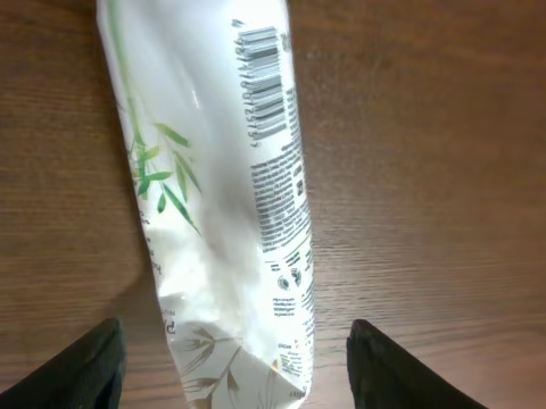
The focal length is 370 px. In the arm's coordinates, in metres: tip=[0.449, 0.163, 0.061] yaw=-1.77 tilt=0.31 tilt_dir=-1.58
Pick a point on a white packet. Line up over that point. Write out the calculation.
White packet: at (200, 57)
Spot straight below the gripper: (202, 265)
Gap right in the picture ≈ -0.001 m
Gap up in the picture ≈ 0.067 m
Picture right, in the arm's axes = (cos(yaw), sin(yaw)) = (cos(-1.77), sin(-1.77)) = (-0.198, -0.980)
Picture up, in the arm's axes = (-sin(yaw), cos(yaw)) = (0.980, -0.198)
Move = gap right · picture right + gap up · picture up = -0.001 · (-0.198, -0.980) + 0.067 · (0.980, -0.198) = (0.066, -0.012) m
Target = tip + move = (0.449, 0.163) + (0.066, -0.012) = (0.515, 0.151) m
Length of the move = √(0.066² + (-0.012)²) = 0.067 m
Lined up to begin with (within 0.02 m)? 0.067 ≥ 0.02, so no
